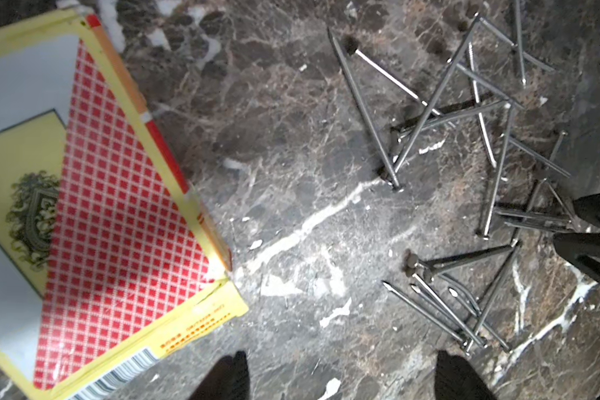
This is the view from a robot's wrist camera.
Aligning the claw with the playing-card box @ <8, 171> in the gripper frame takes 90 mm left and 43 mm up.
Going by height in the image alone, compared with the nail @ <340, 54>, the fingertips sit lower.
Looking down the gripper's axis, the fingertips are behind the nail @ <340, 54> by 95 mm.
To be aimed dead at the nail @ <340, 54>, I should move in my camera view up.
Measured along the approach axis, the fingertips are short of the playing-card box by 24 mm.
